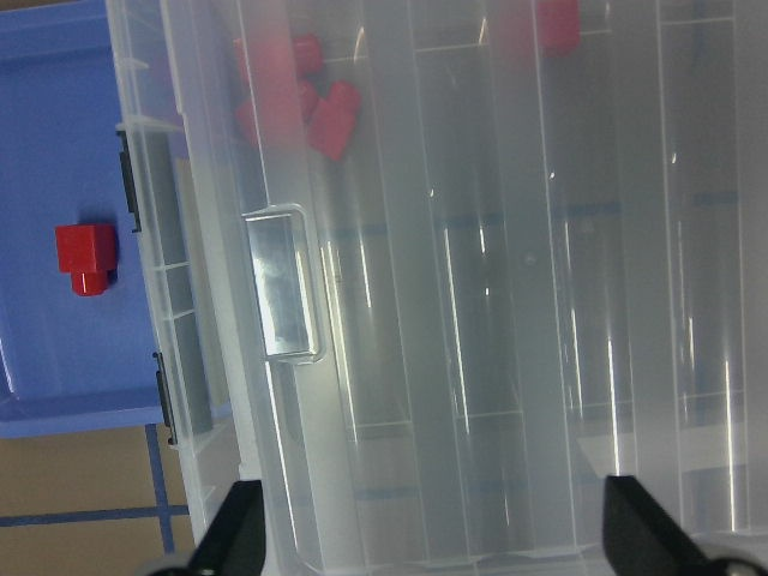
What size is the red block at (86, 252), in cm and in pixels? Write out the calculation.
Physical span ≈ 5.8 cm
Edge pixels: (85, 223), (89, 295)
Apparent span = sqrt((89 - 85)^2 + (295 - 223)^2) = 72 px
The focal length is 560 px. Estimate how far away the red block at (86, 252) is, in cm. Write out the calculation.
Depth = focal length * physical span / apparent span = 560 * 5.8 / 72 = 45.1 cm
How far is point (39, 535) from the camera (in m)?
0.507
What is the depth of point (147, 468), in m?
0.494
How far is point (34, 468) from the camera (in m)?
0.497
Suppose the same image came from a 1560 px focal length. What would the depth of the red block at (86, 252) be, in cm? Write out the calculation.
Depth = focal length * physical span / apparent span = 1560 * 5.8 / 72 = 125.7 cm
